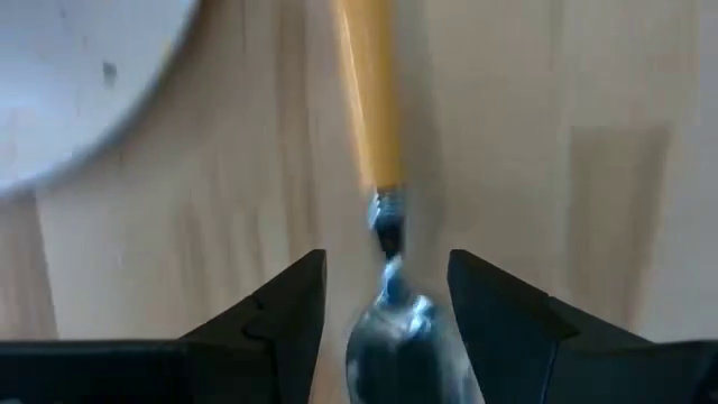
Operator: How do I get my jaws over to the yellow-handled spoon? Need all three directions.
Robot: Move 0.6cm right, 3.8cm down and 0.4cm forward.
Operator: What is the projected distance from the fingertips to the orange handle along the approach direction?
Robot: Approximately 2.3cm.
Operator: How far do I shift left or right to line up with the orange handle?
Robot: Just about 0.5cm left.
